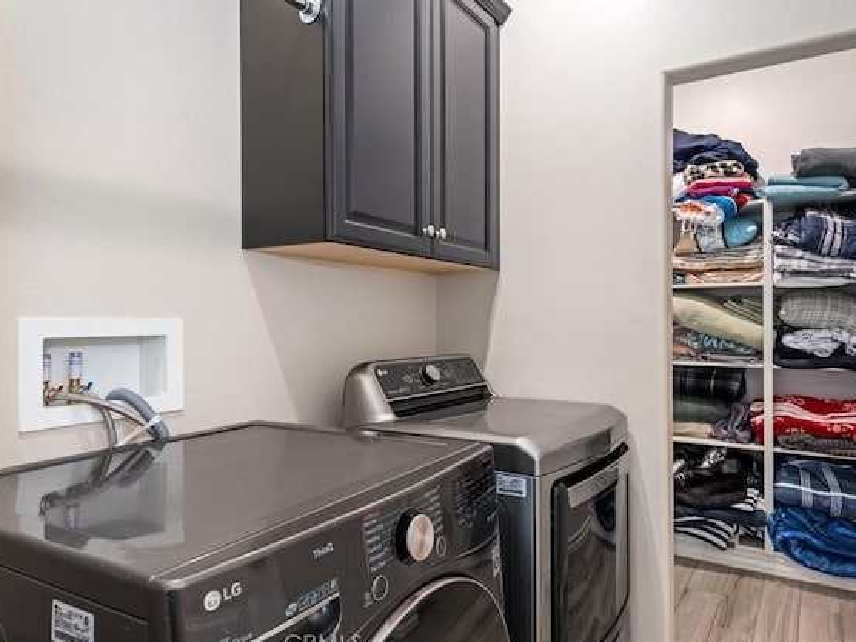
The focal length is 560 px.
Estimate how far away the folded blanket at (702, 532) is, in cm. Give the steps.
Endpoints: (674, 518), (738, 542)
Actual span: about 32.8 cm
Apparent span = sqrt((738 - 674)^2 + (542 - 518)^2) = 68 px
Distance from the camera = focal length * actual span / apparent span = 560 * 32.8 / 68 = 270.1 cm
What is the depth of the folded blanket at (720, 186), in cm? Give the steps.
Endpoints: (687, 187), (755, 186)
Actual span: about 31.5 cm
Apparent span = sqrt((755 - 687)^2 + (187 - 186)^2) = 68 px
Distance from the camera = focal length * actual span / apparent span = 560 * 31.5 / 68 = 259.4 cm
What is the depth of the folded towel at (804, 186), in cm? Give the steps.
Endpoints: (757, 191), (849, 185)
Actual span: about 40.2 cm
Apparent span = sqrt((849 - 757)^2 + (191 - 185)^2) = 92 px
Distance from the camera = focal length * actual span / apparent span = 560 * 40.2 / 92 = 244.7 cm
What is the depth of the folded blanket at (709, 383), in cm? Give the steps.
Endpoints: (672, 382), (745, 385)
Actual span: about 36.3 cm
Apparent span = sqrt((745 - 672)^2 + (385 - 382)^2) = 73 px
Distance from the camera = focal length * actual span / apparent span = 560 * 36.3 / 73 = 278.5 cm
